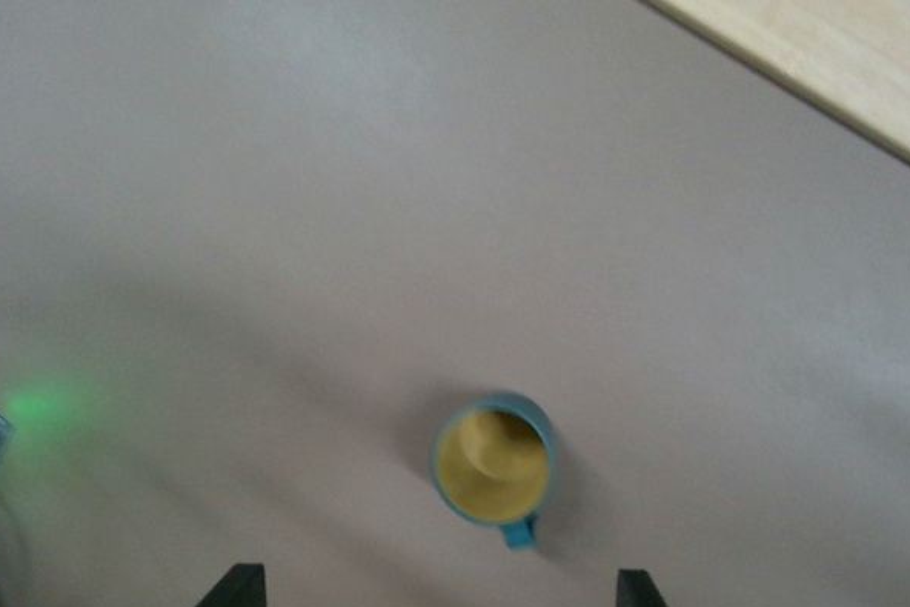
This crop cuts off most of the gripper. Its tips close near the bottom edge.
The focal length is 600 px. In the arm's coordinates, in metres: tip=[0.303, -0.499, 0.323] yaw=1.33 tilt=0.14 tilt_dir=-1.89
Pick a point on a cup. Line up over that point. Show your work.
Cup: at (494, 460)
Spot straight below the gripper: (521, 424)
Error right in the picture ≈ -0.021 m
Error up in the picture ≈ -0.027 m
Picture right, in the arm's axes = (cos(yaw), sin(yaw)) = (cos(1.33), sin(1.33)) = (0.238, 0.971)
Picture up, in the arm's axes = (-sin(yaw), cos(yaw)) = (-0.971, 0.238)
Move = error right * picture right + error up * picture up = -0.021 * (0.238, 0.971) + (-0.027) * (-0.971, 0.238) = (0.021, -0.027) m
New position = tip + move = (0.303, -0.499) + (0.021, -0.027) = (0.324, -0.526) m
Length of the move = sqrt(0.021^2 + (-0.027)^2) = 0.034 m
Lined up before moving (within 0.02 m)? 0.034 >= 0.02, so no
